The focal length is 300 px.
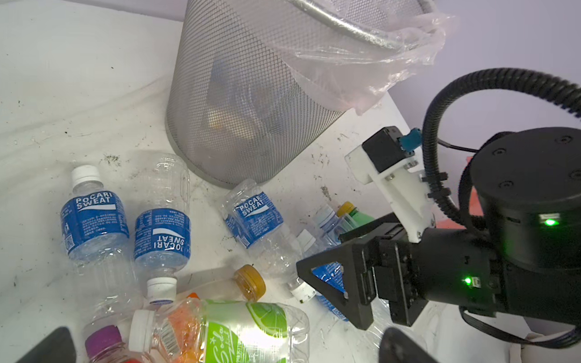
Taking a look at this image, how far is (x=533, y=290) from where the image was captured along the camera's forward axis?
232 millimetres

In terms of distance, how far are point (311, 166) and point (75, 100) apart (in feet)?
1.311

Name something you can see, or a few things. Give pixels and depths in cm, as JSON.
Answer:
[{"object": "green-label bottle", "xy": [245, 338], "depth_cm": 26.3}]

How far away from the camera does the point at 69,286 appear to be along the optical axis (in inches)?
11.25

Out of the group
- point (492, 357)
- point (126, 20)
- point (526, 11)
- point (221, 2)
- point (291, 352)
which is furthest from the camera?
point (526, 11)

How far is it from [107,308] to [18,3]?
48.1 centimetres

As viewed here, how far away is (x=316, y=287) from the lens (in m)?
0.305

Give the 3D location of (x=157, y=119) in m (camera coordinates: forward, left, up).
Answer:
(0.441, 0.210, 0.091)

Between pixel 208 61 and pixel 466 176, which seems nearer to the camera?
pixel 466 176

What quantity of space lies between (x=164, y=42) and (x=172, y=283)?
425mm

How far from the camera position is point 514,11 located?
71.3cm

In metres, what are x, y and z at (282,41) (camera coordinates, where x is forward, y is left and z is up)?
(0.248, 0.008, 0.107)

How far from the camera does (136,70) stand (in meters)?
0.462

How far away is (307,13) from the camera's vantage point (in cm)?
22.7

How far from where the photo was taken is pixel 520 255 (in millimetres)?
211

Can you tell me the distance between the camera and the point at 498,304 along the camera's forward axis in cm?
24.6

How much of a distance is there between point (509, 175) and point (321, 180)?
37.6 cm

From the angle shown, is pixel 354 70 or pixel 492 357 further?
pixel 492 357
